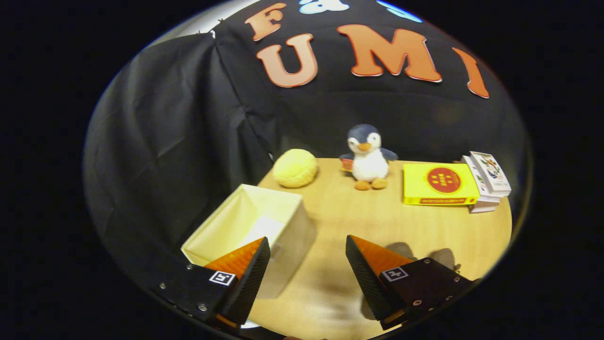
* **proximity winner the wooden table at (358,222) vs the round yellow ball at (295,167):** The wooden table
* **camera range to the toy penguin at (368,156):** 44 cm
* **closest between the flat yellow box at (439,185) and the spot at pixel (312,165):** The flat yellow box at (439,185)
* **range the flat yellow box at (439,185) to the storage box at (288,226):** 43 cm
